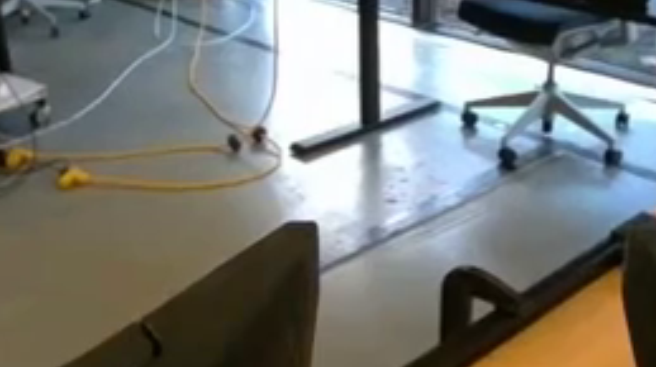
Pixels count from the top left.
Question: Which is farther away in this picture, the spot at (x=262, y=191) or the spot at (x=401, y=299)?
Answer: The spot at (x=262, y=191)

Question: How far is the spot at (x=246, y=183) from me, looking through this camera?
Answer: 2.95 m

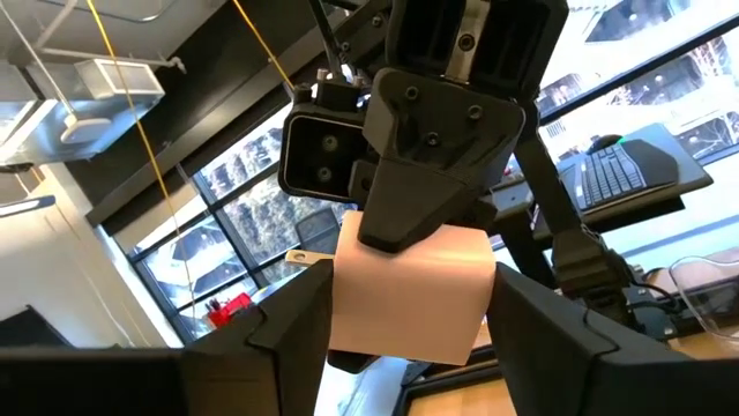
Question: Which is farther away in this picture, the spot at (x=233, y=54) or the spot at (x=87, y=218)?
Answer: The spot at (x=87, y=218)

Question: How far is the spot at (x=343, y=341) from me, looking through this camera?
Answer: 0.11 m

